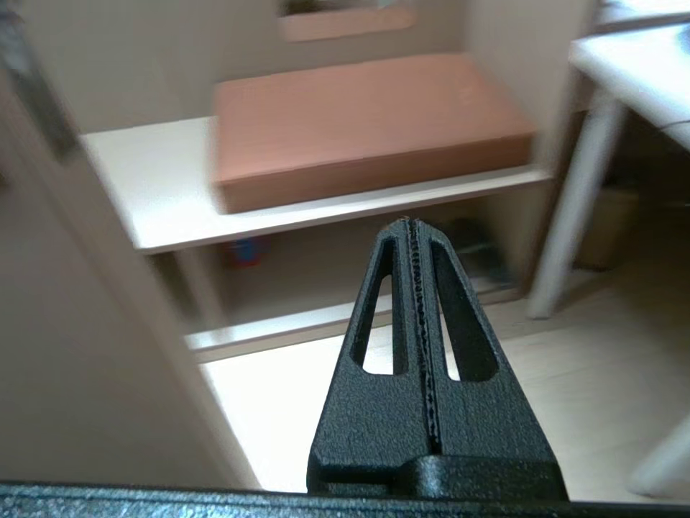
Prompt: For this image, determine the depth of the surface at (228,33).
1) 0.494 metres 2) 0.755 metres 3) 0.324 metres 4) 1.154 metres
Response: 4

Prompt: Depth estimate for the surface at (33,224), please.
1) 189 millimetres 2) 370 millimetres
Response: 2

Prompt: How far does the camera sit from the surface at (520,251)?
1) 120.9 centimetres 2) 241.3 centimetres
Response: 1

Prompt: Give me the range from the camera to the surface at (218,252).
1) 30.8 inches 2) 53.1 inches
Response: 2

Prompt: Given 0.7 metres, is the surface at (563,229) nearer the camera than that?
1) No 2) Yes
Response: 1

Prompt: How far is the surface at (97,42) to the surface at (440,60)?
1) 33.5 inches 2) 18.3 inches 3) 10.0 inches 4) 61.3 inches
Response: 1

